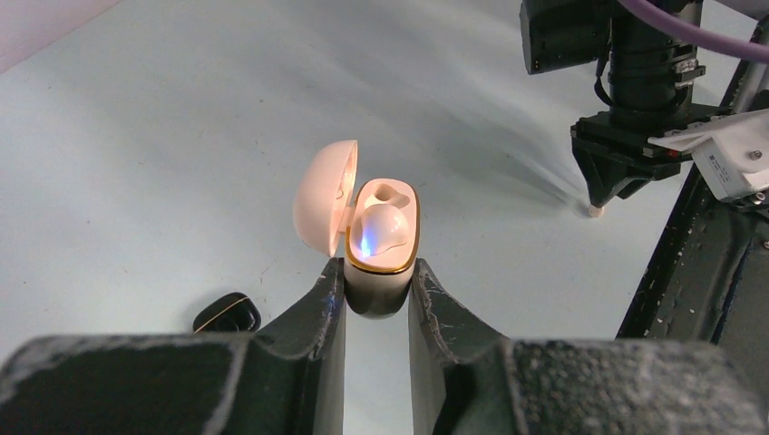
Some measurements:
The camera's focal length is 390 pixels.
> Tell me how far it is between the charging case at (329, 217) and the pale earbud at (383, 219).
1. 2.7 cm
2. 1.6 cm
2
